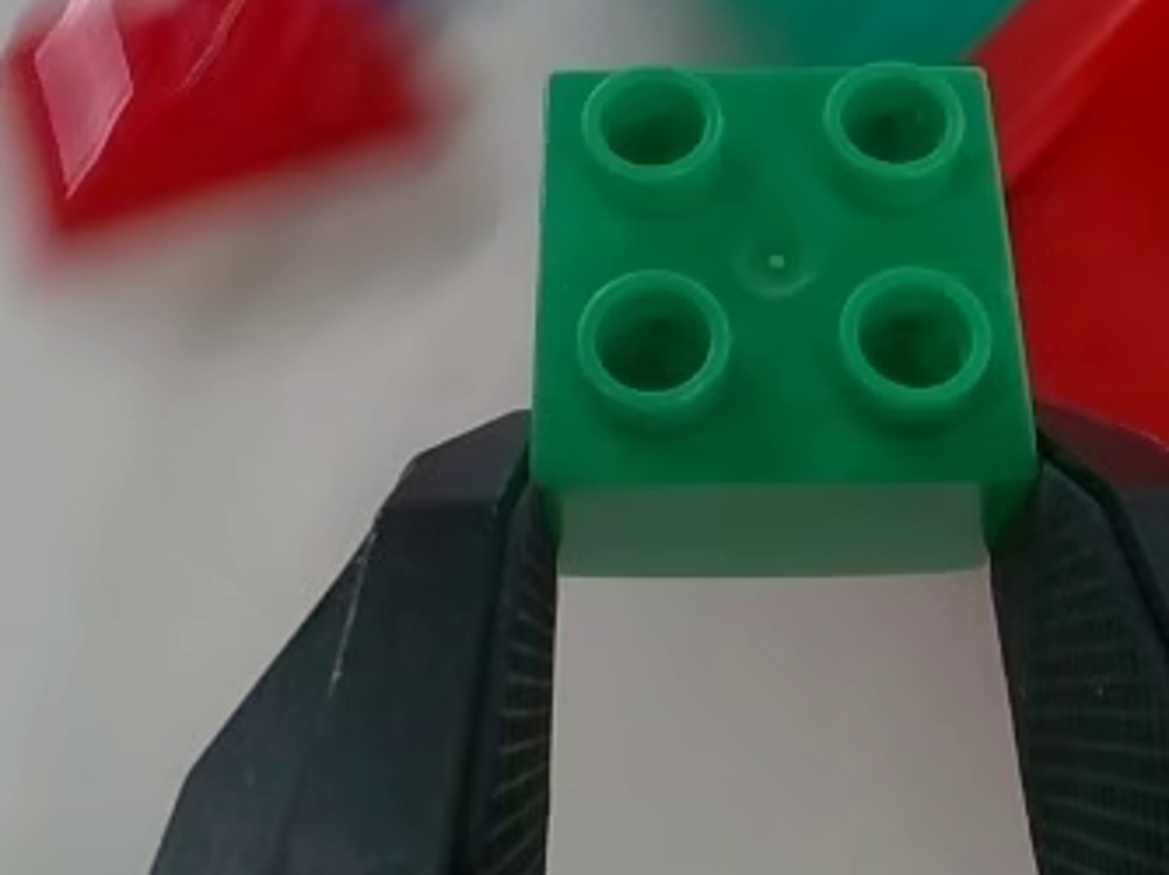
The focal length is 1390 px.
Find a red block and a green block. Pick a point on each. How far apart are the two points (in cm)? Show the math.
Red block: pixel (166, 85), depth ≈ 19.6 cm
Green block: pixel (778, 341), depth ≈ 8.8 cm
Offset across the image ≈ 8.8 cm
Depth offset = 19.6 - 8.8 = 10.8 cm
Straight-line distance = √(offset across the image² + depth offset²) = √(8.8² + 10.8²) = 13.9 cm
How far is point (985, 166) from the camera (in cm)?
9.4
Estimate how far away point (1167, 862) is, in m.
0.06
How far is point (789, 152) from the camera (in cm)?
9.4
